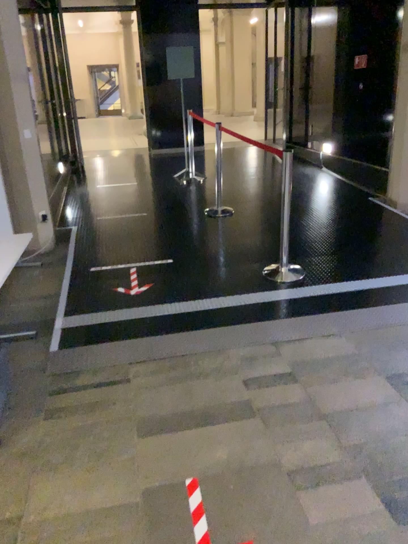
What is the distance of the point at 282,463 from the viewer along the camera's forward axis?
1.94m

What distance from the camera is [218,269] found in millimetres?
3910

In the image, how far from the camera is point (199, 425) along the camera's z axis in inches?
86.9

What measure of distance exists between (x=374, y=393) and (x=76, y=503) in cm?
153

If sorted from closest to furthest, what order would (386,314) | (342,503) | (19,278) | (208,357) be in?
(342,503) → (208,357) → (386,314) → (19,278)

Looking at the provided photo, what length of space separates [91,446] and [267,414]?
855 mm

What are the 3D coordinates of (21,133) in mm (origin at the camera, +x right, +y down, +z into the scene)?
(-1790, -1301, 4473)

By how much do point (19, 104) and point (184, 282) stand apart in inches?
98.1

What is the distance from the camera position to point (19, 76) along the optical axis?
4426 millimetres

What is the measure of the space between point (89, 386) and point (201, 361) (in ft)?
2.18

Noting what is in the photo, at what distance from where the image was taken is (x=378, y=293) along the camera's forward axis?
348cm

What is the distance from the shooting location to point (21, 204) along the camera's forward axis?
14.9 ft

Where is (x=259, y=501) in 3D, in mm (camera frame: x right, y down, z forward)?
(219, 918, 1771)

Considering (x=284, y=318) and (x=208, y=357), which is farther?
(x=284, y=318)

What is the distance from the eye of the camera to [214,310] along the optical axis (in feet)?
10.7

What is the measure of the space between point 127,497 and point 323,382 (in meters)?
1.20

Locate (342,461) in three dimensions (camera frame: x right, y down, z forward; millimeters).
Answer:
(595, 835, 1944)

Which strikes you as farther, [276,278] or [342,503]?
[276,278]

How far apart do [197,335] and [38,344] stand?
1.06 meters

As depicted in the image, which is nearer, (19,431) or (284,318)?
(19,431)

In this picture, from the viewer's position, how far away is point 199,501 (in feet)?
5.85

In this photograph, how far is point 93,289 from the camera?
365 cm

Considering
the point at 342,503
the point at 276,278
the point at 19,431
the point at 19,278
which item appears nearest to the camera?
the point at 342,503
